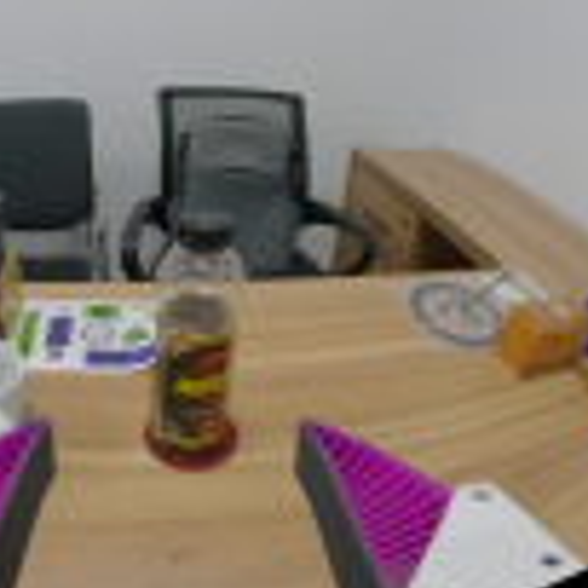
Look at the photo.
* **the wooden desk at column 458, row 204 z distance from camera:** 119 centimetres
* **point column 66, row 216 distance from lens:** 136 centimetres
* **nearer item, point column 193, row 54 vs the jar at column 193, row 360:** the jar at column 193, row 360
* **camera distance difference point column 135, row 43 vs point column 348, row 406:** 93 centimetres
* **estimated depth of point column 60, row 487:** 38 centimetres
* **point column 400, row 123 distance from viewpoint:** 198 centimetres
